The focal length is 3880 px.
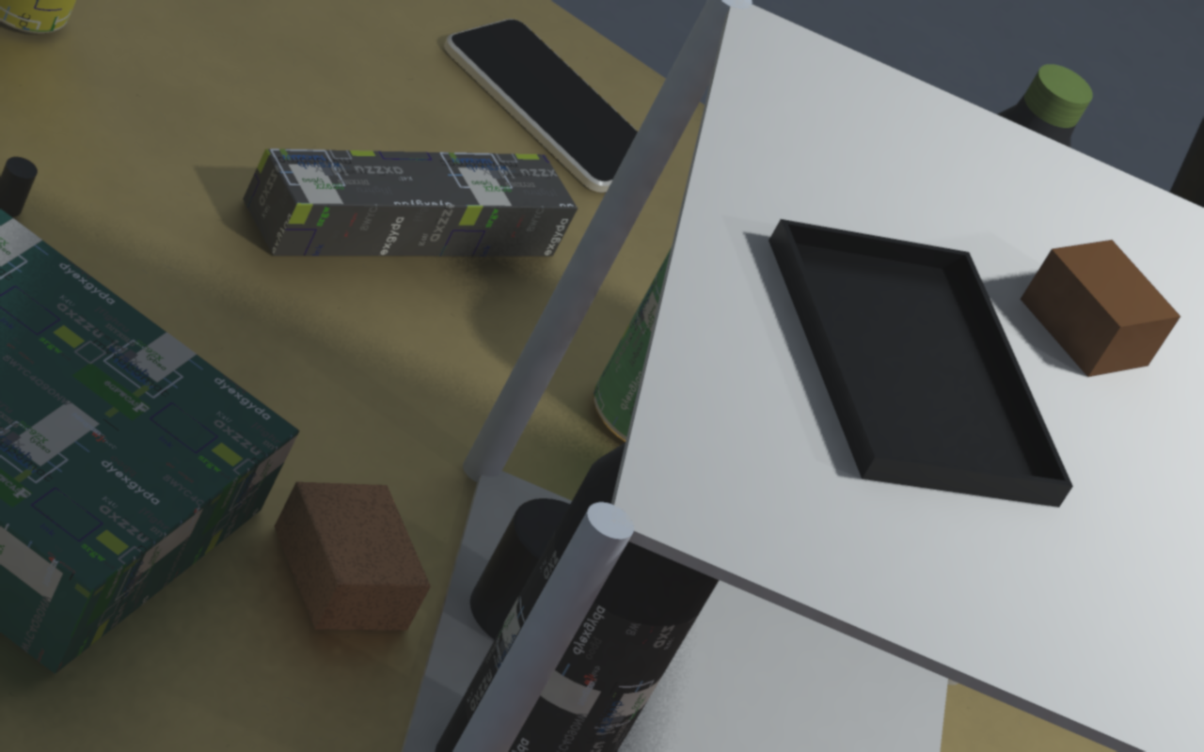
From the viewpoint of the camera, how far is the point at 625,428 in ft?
6.841

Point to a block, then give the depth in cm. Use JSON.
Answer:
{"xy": [1100, 307], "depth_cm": 171.0}

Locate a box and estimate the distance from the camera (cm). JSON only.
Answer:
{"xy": [408, 203], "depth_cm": 211.0}

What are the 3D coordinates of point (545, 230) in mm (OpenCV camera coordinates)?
(-32, -81, 2175)

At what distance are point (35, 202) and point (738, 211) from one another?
0.493m

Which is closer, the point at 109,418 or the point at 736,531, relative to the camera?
the point at 736,531

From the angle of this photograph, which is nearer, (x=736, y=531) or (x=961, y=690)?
(x=736, y=531)

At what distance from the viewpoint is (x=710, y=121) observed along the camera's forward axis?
1.751 m

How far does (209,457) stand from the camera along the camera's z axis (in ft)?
6.094

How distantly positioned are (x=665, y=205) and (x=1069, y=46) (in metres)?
2.347

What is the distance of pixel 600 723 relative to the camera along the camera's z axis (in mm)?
1780

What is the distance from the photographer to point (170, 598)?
1.861 meters

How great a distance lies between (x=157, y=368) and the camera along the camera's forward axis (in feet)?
6.204

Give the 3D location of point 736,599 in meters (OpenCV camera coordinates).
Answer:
(0.070, 0.117, 2.025)

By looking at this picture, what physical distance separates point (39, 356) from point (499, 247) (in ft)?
1.243

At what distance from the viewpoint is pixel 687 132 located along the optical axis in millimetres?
2347

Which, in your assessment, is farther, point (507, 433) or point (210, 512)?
point (507, 433)

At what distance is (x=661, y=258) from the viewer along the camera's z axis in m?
2.238

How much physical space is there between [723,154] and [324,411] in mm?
361
